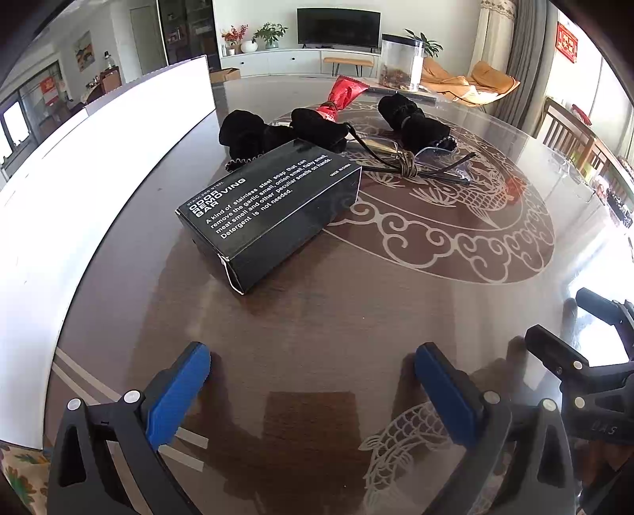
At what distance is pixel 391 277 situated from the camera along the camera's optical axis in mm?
139

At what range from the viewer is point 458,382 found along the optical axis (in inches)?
2.84

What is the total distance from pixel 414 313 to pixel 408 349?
0.069ft

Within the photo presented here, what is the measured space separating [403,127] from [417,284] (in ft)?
0.587

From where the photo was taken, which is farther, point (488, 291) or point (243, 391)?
point (488, 291)

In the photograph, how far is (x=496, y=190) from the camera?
0.197 meters

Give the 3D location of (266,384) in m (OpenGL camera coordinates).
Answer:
(-0.021, -0.053, -0.108)

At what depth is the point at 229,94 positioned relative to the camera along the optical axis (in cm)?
35.9

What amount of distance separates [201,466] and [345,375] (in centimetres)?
8.7

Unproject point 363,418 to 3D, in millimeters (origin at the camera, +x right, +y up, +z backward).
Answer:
(25, -68, -98)

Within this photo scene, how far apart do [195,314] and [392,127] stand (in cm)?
27.5

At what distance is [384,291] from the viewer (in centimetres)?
13.4

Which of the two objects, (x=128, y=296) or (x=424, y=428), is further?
(x=128, y=296)

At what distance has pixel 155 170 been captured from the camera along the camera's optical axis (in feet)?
0.701

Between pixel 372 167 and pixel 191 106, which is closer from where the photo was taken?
pixel 372 167

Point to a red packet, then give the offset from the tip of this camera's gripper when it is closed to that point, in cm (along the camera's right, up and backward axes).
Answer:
(345,93), offset (4.2, 25.2, -10.1)

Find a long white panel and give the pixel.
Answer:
(99, 159)

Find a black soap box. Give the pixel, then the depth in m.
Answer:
(274,206), 0.121 m

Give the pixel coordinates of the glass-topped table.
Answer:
(317, 317)

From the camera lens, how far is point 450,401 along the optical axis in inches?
2.77

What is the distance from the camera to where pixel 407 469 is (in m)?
0.082
